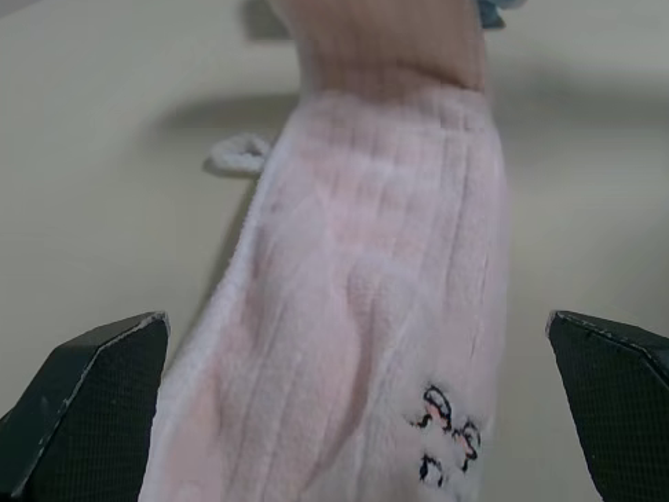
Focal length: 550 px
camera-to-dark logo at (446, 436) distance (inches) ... 5.4
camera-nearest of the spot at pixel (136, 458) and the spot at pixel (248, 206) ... spot at pixel (136, 458)
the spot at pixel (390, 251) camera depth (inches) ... 8.2
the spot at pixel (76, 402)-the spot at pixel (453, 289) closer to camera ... spot at pixel (76, 402)
